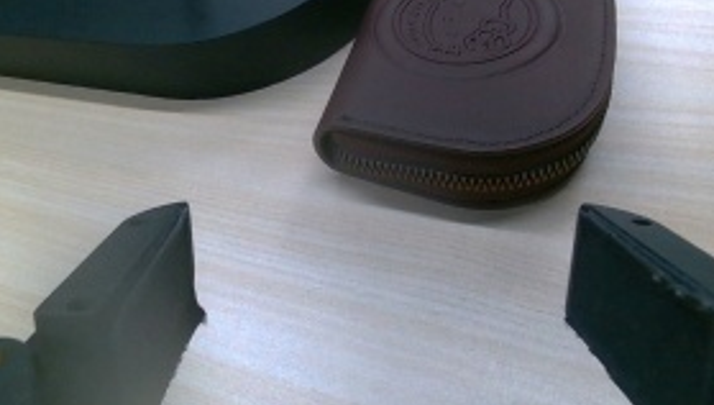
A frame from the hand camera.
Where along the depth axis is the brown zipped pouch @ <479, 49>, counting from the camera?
Approx. 0.180 m

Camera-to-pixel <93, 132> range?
Approx. 0.228 m

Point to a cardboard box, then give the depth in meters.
There isn't a cardboard box in this view.

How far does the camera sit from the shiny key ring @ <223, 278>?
I don't see a shiny key ring.

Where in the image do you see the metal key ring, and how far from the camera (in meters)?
I can't tell, because I don't see any metal key ring.

